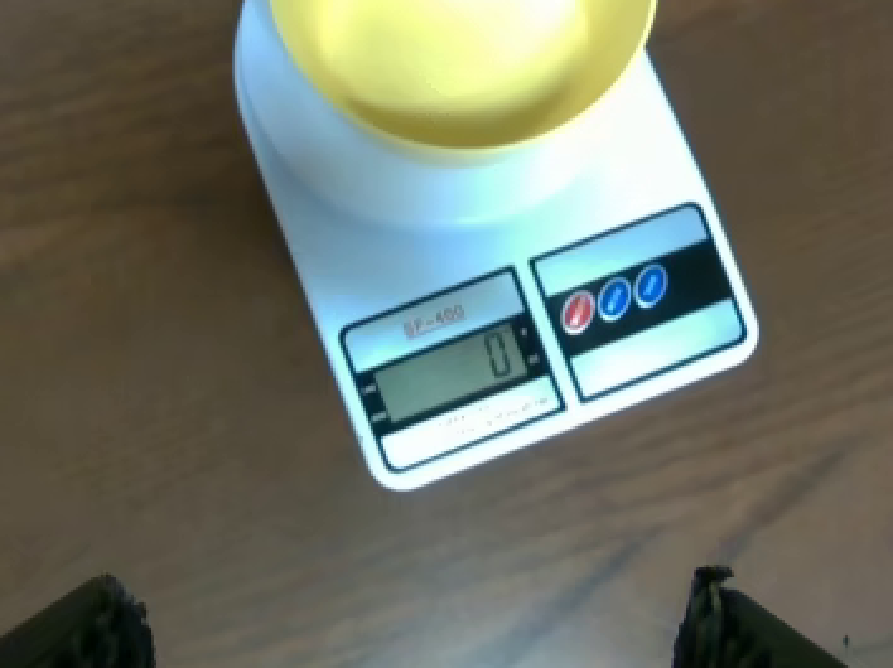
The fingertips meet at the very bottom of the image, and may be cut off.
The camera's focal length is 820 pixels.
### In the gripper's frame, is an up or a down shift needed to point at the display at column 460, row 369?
down

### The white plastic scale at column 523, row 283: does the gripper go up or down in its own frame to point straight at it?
down

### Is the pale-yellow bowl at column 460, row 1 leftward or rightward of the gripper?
right

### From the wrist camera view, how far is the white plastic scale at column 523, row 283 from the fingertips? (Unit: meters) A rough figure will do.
about 0.21 meters

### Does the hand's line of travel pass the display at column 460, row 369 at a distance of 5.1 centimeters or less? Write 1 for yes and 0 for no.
0

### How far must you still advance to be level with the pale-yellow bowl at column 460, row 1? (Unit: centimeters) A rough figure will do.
about 24 centimeters

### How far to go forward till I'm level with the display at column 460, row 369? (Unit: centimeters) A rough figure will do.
about 19 centimeters

